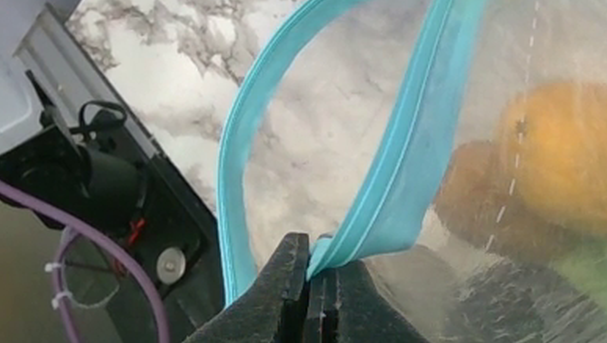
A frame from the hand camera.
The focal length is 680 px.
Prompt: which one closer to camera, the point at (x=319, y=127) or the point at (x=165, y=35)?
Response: The point at (x=319, y=127)

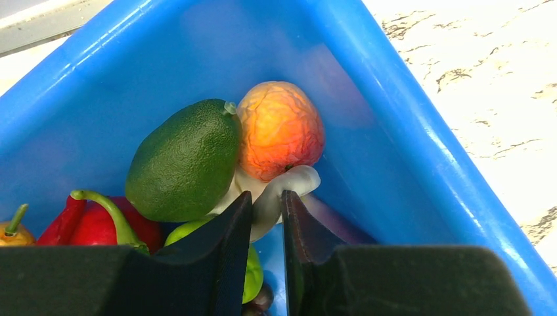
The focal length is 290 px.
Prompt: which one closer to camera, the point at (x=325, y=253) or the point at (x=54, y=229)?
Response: The point at (x=325, y=253)

